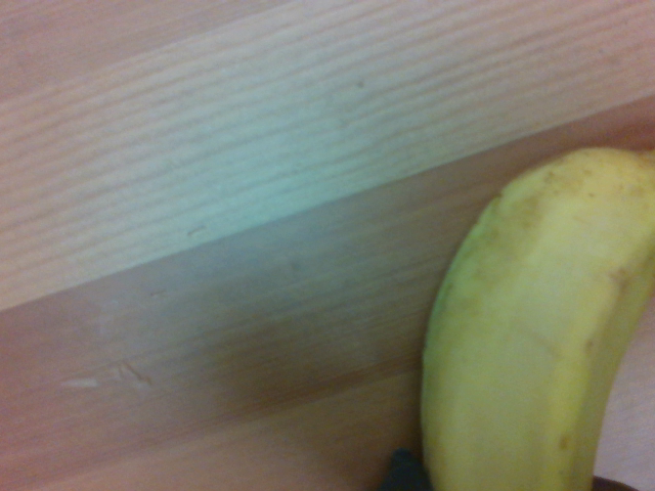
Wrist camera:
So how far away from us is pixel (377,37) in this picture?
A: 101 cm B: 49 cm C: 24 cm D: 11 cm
D
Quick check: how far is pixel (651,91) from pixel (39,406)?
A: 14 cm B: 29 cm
A
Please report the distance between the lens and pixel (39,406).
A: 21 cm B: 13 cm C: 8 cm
B
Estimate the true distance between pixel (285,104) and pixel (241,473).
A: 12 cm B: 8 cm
B
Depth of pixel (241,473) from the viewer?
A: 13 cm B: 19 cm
A
